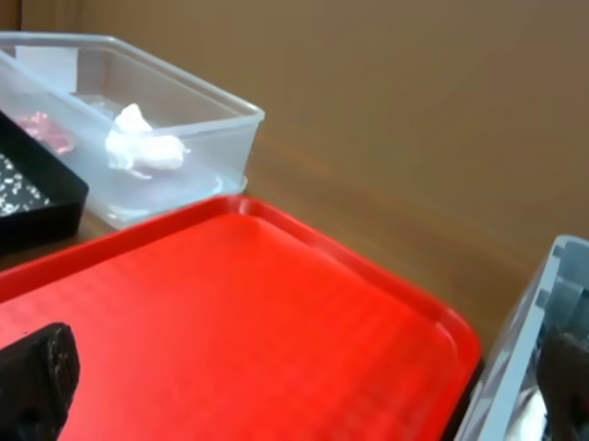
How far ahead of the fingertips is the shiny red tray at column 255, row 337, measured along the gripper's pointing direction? Roughly 212 mm
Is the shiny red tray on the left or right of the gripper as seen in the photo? Left
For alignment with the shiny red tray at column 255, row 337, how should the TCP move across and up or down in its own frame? Left 42 mm; down 199 mm
